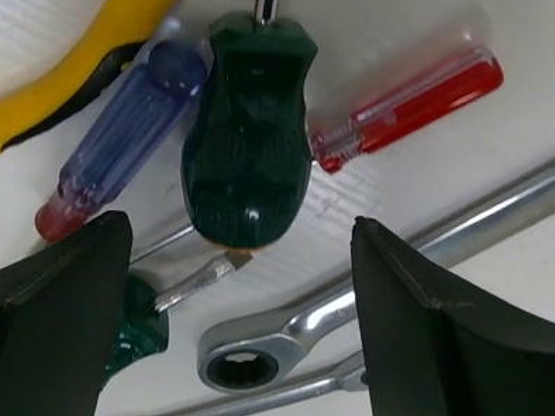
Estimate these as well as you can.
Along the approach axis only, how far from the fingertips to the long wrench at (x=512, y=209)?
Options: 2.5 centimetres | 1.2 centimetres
2.5 centimetres
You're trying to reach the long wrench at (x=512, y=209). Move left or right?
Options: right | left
right
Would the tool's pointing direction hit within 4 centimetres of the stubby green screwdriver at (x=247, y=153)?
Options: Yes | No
Yes
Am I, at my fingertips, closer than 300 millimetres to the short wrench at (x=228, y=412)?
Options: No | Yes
Yes
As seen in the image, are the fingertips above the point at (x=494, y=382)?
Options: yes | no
yes
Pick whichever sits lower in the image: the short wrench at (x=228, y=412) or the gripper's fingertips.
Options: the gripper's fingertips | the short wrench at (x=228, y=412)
the short wrench at (x=228, y=412)
